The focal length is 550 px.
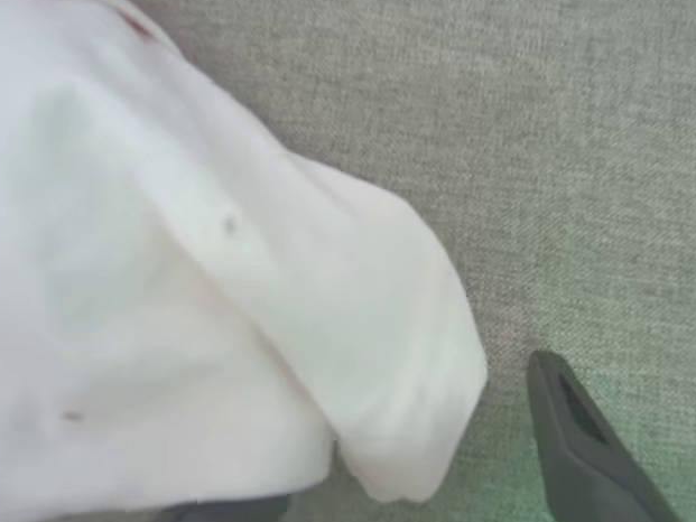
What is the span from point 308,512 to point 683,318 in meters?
0.08

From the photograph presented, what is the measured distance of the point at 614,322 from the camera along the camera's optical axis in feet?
0.35

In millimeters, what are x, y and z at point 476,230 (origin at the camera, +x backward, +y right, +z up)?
(-115, 27, 6)

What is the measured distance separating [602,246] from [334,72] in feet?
0.23

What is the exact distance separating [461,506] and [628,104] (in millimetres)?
94

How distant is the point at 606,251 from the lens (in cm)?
11.2

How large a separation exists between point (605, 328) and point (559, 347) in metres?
0.01

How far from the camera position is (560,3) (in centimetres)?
12.9

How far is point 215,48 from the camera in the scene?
0.430 ft

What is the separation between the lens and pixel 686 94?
12.0cm

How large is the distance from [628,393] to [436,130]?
0.07 metres

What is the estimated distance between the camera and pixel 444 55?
0.416 feet

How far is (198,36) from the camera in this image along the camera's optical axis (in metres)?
0.13

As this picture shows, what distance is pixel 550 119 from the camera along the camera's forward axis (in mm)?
121

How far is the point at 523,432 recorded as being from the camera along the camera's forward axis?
104 mm

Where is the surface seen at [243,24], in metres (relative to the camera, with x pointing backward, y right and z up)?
(-0.132, -0.023, 0.055)

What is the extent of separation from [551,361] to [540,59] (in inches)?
2.77

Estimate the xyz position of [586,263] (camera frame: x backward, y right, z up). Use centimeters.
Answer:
(-11.2, 5.0, -0.1)
